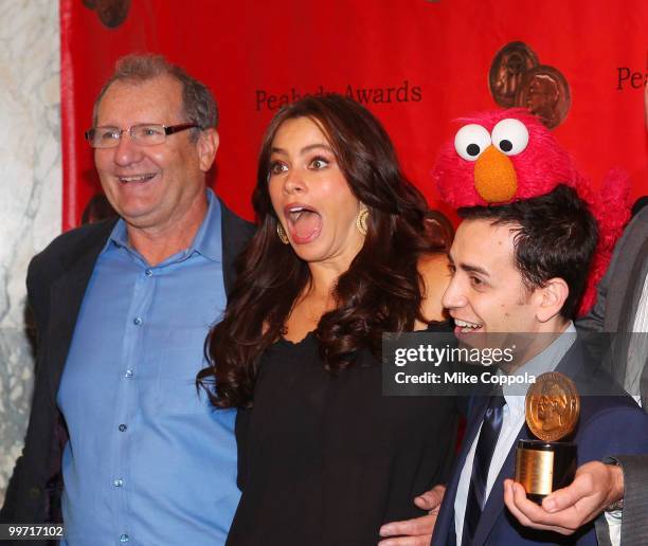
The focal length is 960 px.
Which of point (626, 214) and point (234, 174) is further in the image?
point (234, 174)

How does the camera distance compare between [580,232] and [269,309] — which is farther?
[269,309]

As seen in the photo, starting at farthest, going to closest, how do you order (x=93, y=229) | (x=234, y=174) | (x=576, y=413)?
(x=234, y=174), (x=93, y=229), (x=576, y=413)

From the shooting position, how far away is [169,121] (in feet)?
9.70

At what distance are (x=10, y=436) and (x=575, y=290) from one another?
2.96m

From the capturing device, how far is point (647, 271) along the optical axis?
2.21 meters

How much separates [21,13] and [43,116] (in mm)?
457

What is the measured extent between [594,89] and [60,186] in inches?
90.0

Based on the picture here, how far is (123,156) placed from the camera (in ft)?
9.46

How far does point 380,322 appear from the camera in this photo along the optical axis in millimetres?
2408

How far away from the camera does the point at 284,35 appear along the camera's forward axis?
3756mm

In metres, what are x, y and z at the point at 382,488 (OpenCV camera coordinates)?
(0.14, 0.51, 2.26)

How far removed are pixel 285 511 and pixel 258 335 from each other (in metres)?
0.49

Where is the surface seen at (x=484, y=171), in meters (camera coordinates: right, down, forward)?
(0.33, -0.21, 1.97)

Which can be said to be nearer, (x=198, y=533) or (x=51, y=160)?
(x=198, y=533)

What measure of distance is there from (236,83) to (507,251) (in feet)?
7.05

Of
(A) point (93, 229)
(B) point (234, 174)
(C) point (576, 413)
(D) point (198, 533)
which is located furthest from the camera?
(B) point (234, 174)

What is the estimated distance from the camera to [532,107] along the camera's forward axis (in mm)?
3264

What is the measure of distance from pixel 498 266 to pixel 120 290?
4.51 feet

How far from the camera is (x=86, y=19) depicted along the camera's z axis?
4.03m

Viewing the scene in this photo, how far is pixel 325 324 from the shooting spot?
2436 millimetres

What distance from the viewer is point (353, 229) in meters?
2.60

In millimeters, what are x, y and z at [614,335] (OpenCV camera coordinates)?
(670, 145, 2215)
